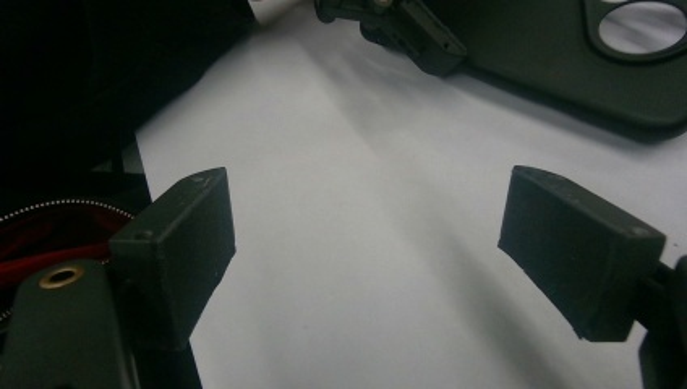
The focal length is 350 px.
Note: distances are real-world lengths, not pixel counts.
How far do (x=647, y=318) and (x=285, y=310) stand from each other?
0.445 feet

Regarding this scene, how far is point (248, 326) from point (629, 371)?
5.85 inches

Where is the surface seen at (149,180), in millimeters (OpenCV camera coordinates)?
(-138, -10, 251)

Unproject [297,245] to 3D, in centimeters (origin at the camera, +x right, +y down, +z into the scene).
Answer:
(-2.3, 2.6, 18.0)

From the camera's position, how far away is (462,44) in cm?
18.4

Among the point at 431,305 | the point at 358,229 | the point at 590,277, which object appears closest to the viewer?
the point at 590,277

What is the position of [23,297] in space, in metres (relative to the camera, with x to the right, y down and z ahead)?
(-0.055, 0.018, 0.060)

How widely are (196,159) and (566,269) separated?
0.228 metres

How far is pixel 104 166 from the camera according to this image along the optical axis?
303mm

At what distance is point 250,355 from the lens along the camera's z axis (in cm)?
16.2

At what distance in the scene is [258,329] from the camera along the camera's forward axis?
167 mm

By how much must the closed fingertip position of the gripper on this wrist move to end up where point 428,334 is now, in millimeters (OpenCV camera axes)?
(25, 49, 26)

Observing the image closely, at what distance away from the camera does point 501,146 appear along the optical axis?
0.163m

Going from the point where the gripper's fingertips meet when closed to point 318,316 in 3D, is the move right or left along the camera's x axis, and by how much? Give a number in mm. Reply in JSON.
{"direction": "left", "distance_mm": 20}

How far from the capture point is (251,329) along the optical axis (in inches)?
6.61

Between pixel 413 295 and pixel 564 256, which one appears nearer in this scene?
pixel 564 256

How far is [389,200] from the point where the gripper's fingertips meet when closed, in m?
0.062

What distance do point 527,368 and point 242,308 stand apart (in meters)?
0.126

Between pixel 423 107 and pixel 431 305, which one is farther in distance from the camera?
pixel 423 107

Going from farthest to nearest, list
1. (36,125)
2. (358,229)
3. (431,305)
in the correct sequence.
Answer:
(36,125), (358,229), (431,305)

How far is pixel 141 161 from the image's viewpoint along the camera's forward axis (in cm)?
26.6

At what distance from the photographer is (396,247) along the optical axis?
16.0cm

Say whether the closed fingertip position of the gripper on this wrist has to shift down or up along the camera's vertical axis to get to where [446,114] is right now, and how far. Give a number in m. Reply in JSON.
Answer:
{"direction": "up", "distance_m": 0.048}

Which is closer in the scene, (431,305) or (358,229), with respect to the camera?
(431,305)

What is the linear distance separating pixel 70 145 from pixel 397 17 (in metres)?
0.276

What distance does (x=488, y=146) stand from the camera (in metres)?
0.166
